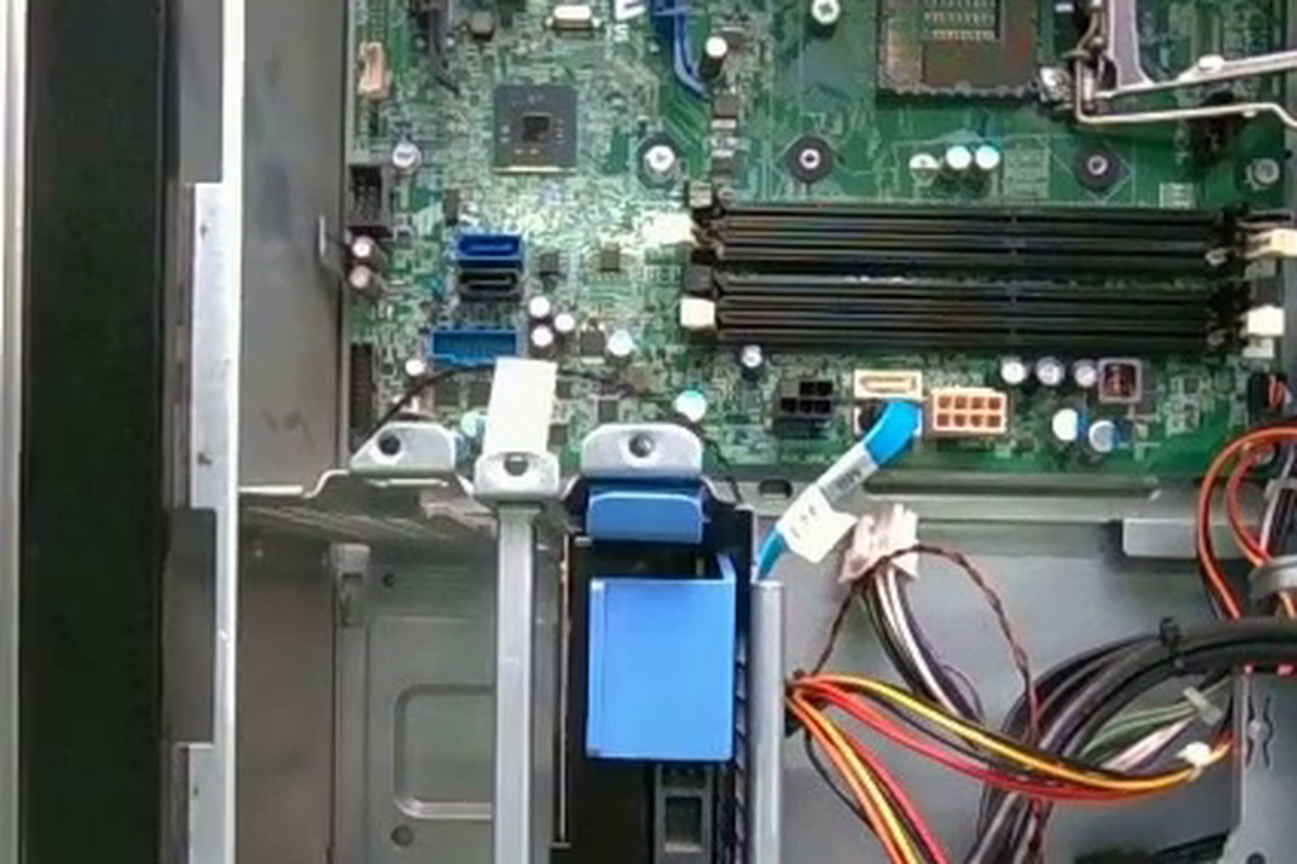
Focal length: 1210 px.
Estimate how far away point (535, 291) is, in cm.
31.1
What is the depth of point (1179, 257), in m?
0.30
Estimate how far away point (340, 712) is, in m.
0.33
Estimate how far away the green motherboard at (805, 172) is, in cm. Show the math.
Real span ≈ 24.1 cm
Opposite edges: (349, 172), (1286, 172)
Span in pixels = 1286 - 349 = 937 px
Depth = focal length × real span / span in pixels = 1210 × 24.1 / 937 = 31.1 cm
